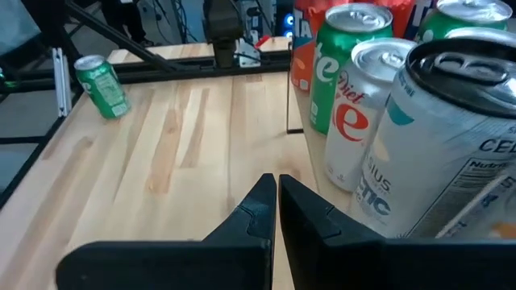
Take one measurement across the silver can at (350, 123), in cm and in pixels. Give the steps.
True size ~ 12.2 cm
Edge pixels: (328, 177), (386, 38)
Apparent size = sqrt((386 - 328)**2 + (177 - 38)**2) = 151 px
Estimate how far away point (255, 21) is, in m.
2.045
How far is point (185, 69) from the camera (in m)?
0.647
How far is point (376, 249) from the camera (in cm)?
3.6
